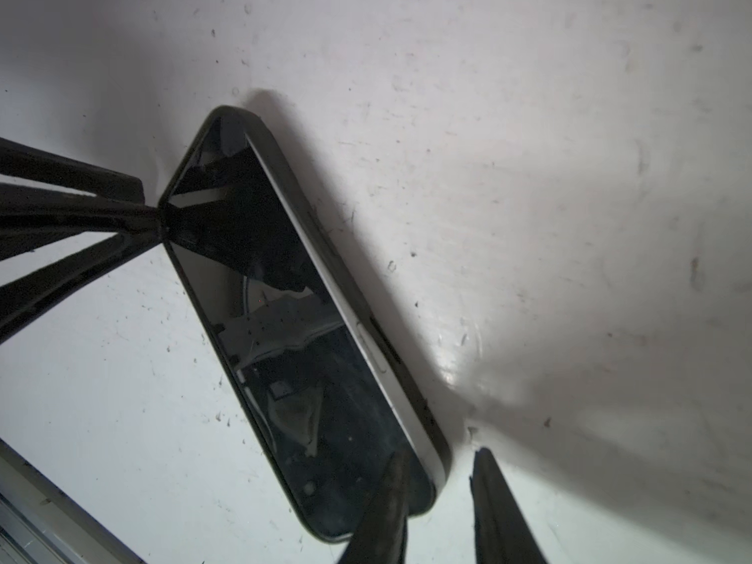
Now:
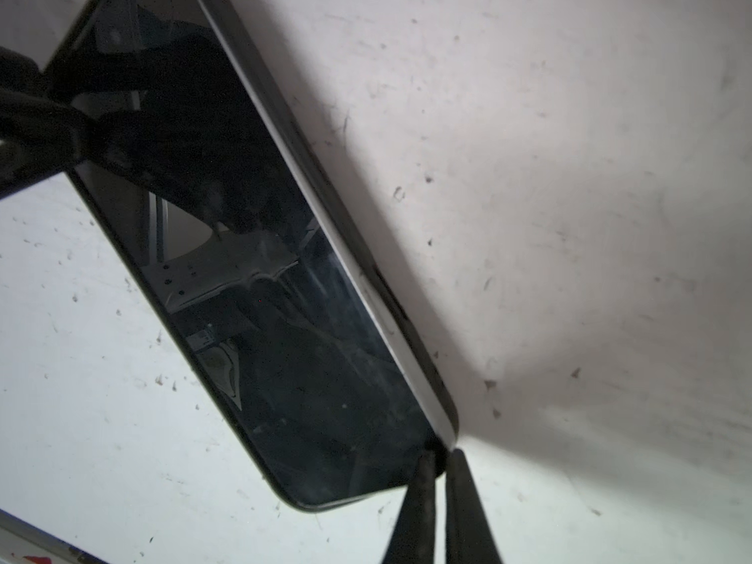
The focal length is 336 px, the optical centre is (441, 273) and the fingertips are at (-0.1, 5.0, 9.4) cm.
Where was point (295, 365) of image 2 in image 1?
[313, 402]
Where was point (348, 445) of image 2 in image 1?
[355, 476]
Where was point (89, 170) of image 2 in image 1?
[178, 249]
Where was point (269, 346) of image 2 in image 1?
[297, 389]
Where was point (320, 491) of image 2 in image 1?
[337, 522]
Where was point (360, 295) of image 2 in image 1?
[356, 340]
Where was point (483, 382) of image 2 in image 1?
[466, 427]
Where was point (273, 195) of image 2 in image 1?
[301, 268]
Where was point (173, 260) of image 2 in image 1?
[234, 319]
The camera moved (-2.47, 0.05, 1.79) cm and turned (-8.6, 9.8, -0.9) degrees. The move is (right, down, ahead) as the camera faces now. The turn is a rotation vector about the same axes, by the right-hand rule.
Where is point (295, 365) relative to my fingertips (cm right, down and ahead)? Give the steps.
Match in image 1: (313, 402)
Lens distortion: small
With the camera's turn undone = (313, 402) rotated by (8.6, -9.8, 0.9) degrees = (248, 352)
Disparity in x = 248 − 295 = -47 px
Pixels from centre = 248 − 441 = -193 px
Depth = (focal length × move right − pixels from centre × move ahead) / disparity = (336 × (-2.47) − (-193) × 1.79) / (-47) = (-829.92 − (-345.47)) / (-47) = -484.45 / (-47) = 10.3 cm
Right of the camera ≈ -4.5 cm
Down from the camera ≈ 2.6 cm
Offset = (right, down, depth) − fingertips = (-4.5, 2.6, 10.3) − (-0.1, 5.0, 9.4) = (-4.4, -2.4, 0.9) cm
Between the fingers? no
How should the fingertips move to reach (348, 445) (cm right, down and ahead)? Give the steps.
Match in image 1: (355, 476)
Lens distortion: small
With the camera's turn undone = (355, 476) rotated by (8.6, -9.8, 0.9) degrees = (297, 420)
Disparity in x = 297 − 348 = -51 px
Pixels from centre = 297 − 441 = -144 px
Depth = (focal length × move right − pixels from centre × move ahead) / disparity = (336 × (-2.47) − (-144) × 1.79) / (-51) = (-829.92 − (-257.76)) / (-51) = -572.16 / (-51) = 11.2 cm
Right of the camera ≈ -3.1 cm
Down from the camera ≈ 5.4 cm
Offset = (right, down, depth) − fingertips = (-3.1, 5.4, 11.2) − (-0.1, 5.0, 9.4) = (-3.0, 0.4, 1.8) cm
Between the fingers? maybe
